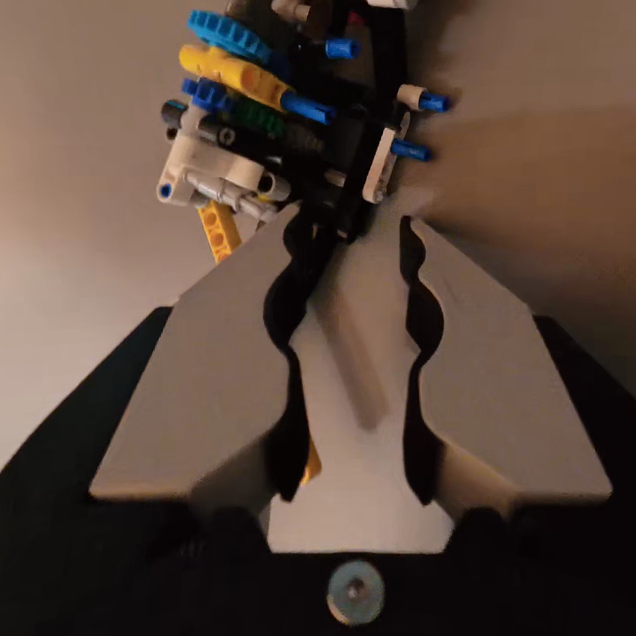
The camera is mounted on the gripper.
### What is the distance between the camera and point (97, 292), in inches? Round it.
It's 10 inches away.

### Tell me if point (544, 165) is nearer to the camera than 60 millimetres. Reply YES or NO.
NO.

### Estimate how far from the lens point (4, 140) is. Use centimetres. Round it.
Close to 29 centimetres.

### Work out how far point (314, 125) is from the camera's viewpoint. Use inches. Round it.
6 inches, roughly.

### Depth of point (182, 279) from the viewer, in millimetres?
Estimated at 213 millimetres.

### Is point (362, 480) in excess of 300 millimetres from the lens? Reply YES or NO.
NO.

